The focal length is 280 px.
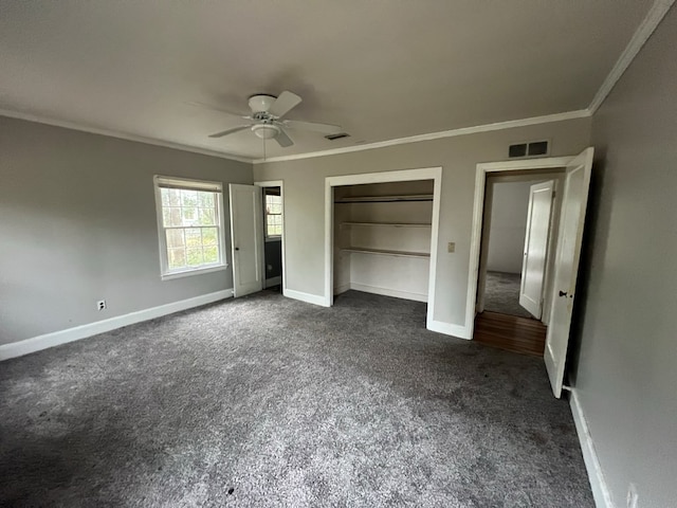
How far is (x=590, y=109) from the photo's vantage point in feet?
8.57

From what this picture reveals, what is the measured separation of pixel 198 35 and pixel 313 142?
92.5 inches

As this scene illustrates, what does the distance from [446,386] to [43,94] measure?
4.34 m

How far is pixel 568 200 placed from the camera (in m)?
2.66

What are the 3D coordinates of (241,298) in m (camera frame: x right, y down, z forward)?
(-1.73, 0.80, 5.08)

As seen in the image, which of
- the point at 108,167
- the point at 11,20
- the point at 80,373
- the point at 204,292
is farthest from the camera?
the point at 204,292

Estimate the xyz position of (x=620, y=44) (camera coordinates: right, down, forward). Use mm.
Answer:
(1636, -1213, 1651)

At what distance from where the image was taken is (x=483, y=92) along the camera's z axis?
2.34 metres

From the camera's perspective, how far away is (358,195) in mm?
5531

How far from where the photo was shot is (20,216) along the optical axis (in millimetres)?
2980

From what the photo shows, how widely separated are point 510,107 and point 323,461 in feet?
10.7

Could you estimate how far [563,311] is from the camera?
2.44 meters

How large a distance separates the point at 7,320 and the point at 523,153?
5.68m

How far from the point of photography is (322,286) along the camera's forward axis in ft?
15.8

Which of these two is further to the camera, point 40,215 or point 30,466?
point 40,215

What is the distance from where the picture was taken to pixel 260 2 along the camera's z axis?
1.36 metres

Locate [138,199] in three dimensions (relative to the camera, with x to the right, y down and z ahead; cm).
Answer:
(-271, -74, 385)

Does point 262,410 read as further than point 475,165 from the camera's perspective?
No

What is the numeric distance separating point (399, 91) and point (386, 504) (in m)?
2.80

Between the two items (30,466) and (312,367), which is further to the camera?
(312,367)

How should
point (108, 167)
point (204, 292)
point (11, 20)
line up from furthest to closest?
point (204, 292) → point (108, 167) → point (11, 20)

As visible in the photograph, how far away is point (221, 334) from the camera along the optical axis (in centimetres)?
359

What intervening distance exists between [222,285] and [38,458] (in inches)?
132
